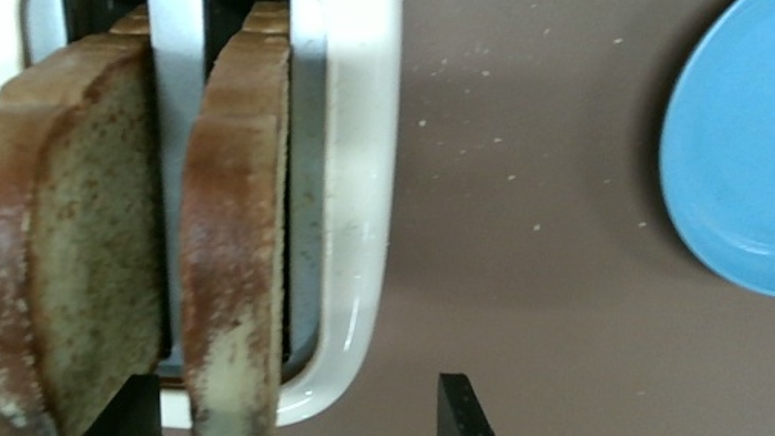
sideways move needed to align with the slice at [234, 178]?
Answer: Left by 0.010 meters
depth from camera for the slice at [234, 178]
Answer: Approx. 0.116 meters
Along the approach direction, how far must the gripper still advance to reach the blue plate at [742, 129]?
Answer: Approx. 0.173 meters
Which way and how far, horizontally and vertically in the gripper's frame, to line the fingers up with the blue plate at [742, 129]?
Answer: Right by 0.237 meters / up by 0.070 meters
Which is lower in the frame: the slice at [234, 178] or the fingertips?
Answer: The fingertips
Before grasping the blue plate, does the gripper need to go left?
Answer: No
